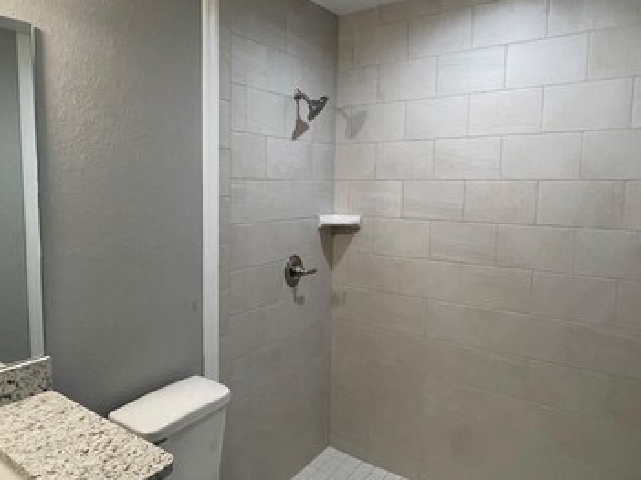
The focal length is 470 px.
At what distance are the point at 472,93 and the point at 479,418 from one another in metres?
1.45

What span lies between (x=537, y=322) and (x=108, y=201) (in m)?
1.78

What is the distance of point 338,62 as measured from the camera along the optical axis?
244 cm

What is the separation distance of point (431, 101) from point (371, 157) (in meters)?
0.38

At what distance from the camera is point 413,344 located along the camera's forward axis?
240 centimetres

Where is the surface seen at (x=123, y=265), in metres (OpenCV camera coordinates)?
(-0.65, 0.08, 1.46)

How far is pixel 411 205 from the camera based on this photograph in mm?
2325

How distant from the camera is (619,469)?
207 centimetres

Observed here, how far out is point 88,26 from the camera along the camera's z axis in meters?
1.28

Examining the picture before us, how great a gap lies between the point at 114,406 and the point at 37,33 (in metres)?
1.16

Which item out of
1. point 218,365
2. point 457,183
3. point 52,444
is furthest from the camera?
point 457,183

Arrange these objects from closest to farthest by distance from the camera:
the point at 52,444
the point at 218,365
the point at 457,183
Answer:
the point at 52,444, the point at 218,365, the point at 457,183

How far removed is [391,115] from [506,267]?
2.82 ft

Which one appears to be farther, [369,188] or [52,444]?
[369,188]

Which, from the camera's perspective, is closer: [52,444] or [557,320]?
[52,444]

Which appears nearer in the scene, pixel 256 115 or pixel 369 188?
pixel 256 115

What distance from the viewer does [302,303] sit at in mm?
2343

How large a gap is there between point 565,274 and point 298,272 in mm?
1082

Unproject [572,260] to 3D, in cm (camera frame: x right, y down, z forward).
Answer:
(97, 7, 205)

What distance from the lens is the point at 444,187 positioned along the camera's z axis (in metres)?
2.25

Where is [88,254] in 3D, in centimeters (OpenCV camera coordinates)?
(-72, 4, 135)

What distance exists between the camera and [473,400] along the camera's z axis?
2.30 metres

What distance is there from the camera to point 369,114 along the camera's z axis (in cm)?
239
